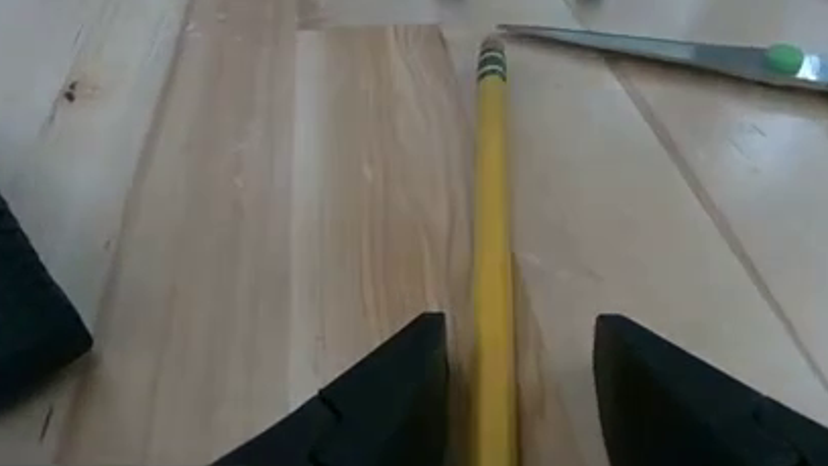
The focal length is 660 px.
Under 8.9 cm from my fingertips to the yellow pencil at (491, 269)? Yes
